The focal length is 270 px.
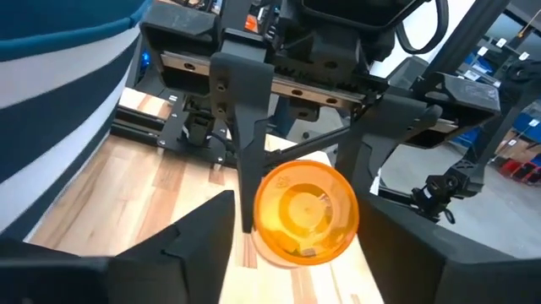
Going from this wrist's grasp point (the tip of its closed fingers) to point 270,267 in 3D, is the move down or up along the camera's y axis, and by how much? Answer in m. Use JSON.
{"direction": "down", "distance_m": 0.149}

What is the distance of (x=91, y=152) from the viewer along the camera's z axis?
0.409 meters

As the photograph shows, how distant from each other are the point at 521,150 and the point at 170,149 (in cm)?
507.2

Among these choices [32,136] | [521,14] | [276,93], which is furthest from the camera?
[521,14]

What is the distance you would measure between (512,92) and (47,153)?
0.719 m

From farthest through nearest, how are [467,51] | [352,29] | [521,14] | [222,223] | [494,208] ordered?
1. [521,14]
2. [494,208]
3. [467,51]
4. [352,29]
5. [222,223]

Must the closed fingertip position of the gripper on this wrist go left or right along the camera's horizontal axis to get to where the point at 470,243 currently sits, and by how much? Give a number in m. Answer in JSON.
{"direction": "right", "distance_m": 0.037}

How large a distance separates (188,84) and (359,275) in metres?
0.440

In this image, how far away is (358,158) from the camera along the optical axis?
5.52 inches

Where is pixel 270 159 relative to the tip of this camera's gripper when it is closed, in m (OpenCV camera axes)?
(-0.013, -0.010, 0.479)

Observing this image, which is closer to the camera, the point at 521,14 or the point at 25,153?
the point at 25,153

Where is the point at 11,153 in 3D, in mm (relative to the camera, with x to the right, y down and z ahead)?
(-174, -1, 180)

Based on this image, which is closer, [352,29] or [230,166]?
[352,29]

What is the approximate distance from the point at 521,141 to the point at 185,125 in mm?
4968

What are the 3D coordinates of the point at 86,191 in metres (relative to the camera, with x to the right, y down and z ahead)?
(-0.267, 0.052, 0.389)

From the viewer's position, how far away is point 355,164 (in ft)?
0.459

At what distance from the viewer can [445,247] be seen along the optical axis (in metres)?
0.062

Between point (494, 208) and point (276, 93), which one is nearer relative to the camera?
point (276, 93)

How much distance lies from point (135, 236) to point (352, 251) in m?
0.369

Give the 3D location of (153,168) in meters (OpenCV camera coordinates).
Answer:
(-0.210, 0.024, 0.481)

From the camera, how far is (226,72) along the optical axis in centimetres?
12.6

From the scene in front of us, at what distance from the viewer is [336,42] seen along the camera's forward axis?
0.134m

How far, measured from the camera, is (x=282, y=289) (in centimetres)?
38.6

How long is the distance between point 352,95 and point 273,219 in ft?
0.294

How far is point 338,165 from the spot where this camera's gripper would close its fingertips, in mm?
55

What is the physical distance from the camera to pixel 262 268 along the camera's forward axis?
15.81 inches

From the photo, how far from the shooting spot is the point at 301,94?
6.22 inches
